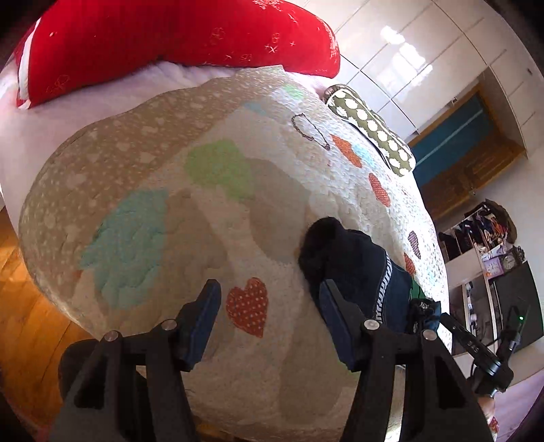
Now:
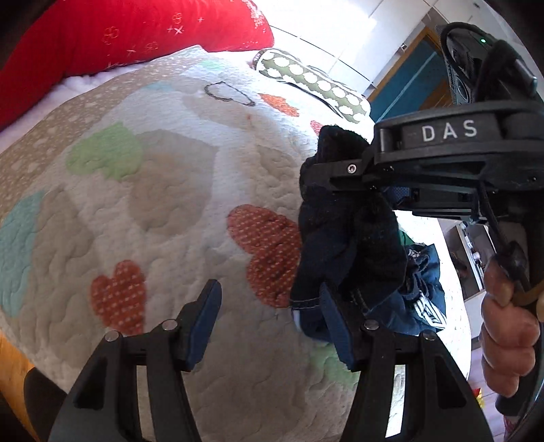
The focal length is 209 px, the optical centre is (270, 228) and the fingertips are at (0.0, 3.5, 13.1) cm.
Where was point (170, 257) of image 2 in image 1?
[284, 280]
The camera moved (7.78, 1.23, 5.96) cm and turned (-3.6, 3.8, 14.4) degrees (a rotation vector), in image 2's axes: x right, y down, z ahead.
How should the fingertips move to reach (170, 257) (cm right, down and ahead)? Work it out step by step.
In image 1: (284, 280)
Lens distortion: too large to triangulate
Depth ≈ 13.0 cm
Right of the camera ≈ -6.8 cm
Down from the camera ≈ 2.0 cm
Offset = (right, down, depth) - fingertips = (-6.8, 2.0, 13.0) - (0.0, 3.5, 13.1) = (-6.8, -1.5, -0.1) cm
Would closing now pinch that exact spot? no
